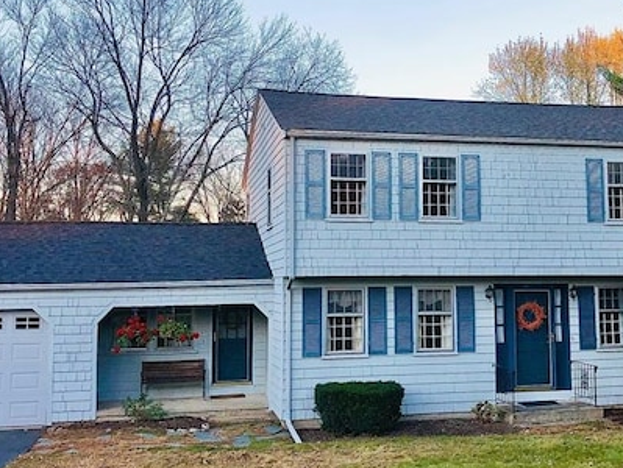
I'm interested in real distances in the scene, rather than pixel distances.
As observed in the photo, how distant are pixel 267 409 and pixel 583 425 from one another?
5826 millimetres

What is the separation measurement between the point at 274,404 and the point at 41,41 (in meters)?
19.5

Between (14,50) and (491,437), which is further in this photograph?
(14,50)

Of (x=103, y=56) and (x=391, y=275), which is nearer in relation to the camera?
(x=391, y=275)

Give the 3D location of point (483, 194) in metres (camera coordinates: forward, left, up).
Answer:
(12.75, -3.23, 0.75)

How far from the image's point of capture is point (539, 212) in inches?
505

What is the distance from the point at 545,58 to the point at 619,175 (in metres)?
17.8

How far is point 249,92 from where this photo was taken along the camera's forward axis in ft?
97.3

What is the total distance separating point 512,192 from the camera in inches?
505

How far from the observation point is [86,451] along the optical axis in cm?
1053

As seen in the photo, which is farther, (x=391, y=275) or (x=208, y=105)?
(x=208, y=105)

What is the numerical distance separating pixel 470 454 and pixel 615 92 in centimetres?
2095

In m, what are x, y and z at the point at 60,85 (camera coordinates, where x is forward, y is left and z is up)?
(27.22, 9.49, 5.70)

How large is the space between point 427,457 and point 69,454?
16.6 ft

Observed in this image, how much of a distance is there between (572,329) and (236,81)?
20127 mm

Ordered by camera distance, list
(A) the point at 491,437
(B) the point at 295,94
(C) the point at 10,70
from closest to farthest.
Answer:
(A) the point at 491,437 → (B) the point at 295,94 → (C) the point at 10,70

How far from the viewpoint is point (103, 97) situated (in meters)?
27.6

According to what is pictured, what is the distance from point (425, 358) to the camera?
12.6m

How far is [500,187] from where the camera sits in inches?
504

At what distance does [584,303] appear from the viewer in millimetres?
13139

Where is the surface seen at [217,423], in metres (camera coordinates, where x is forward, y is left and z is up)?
(12.58, 1.62, -3.33)

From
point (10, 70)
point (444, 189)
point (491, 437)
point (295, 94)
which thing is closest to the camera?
point (491, 437)

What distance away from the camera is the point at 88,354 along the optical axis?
511 inches
